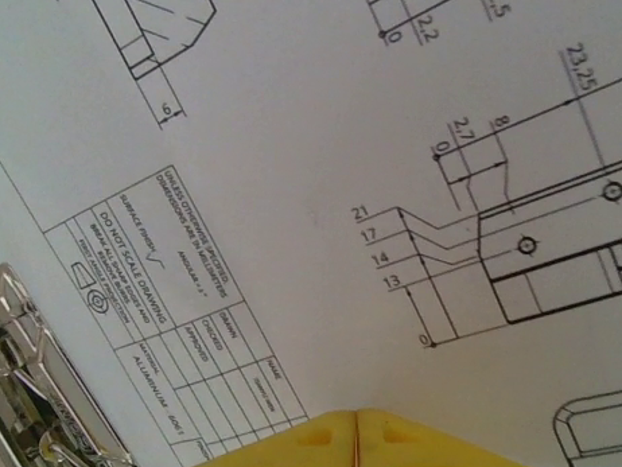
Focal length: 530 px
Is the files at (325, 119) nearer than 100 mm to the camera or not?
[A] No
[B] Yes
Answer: B
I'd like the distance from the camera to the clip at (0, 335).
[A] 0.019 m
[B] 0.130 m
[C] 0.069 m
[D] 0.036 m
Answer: B
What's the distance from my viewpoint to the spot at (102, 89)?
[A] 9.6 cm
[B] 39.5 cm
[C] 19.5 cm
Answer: A
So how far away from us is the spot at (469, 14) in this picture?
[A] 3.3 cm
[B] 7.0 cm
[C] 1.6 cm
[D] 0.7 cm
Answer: B
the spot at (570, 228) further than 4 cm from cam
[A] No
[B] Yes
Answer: B
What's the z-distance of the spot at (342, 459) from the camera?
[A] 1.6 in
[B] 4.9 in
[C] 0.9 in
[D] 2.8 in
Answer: D
